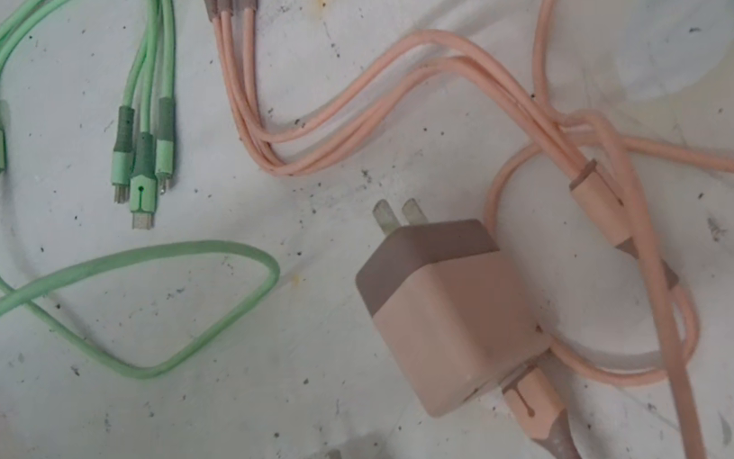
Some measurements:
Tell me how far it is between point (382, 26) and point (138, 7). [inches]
5.4 inches.
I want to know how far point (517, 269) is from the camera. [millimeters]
192 millimeters.
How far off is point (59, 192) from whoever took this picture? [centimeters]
33.6 centimeters.
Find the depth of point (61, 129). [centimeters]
34.0 centimeters.
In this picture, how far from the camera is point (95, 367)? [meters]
0.309 meters.
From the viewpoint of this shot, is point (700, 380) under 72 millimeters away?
No.
